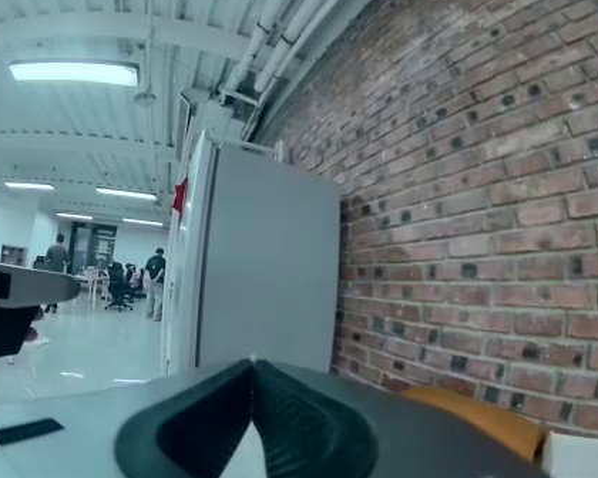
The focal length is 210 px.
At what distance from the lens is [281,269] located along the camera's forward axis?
2.168 ft

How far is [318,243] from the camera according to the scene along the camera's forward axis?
2.496 ft

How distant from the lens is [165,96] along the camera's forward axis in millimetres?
1773

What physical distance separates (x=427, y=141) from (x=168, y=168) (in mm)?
3694

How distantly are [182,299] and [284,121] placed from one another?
157.4 centimetres

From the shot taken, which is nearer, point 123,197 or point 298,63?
point 298,63

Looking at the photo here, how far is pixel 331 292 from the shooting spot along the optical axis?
0.772m

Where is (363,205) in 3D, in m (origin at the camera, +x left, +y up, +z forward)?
(-0.252, 0.130, 0.838)

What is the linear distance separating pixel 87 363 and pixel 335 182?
271.4 centimetres

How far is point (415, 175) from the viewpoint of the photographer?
665mm

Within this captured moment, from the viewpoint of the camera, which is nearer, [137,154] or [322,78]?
[322,78]

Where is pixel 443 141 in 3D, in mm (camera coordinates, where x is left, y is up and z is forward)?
(-439, 292, 584)

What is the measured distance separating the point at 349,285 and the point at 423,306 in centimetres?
30.5

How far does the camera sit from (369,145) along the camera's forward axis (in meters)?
0.845

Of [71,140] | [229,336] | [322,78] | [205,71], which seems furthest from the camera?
[71,140]

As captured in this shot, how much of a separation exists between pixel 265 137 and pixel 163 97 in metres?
1.229

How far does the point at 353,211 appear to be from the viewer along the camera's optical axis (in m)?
0.878

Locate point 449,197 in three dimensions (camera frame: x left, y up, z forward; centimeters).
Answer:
(-42.3, 12.1, 56.3)

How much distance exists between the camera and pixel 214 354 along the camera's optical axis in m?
0.505

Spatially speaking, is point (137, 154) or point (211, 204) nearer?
point (211, 204)

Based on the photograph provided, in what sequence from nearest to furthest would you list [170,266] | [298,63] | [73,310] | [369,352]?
[369,352] → [170,266] → [298,63] → [73,310]

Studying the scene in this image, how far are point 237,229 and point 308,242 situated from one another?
25.4 cm

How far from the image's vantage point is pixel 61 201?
2713mm
